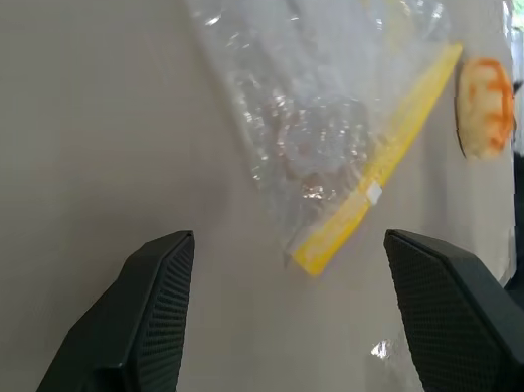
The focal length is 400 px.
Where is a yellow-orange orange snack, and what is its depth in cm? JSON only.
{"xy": [485, 99], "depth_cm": 32.9}
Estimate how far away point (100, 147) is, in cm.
9.2
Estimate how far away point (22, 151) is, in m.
0.08
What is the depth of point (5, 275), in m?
0.08
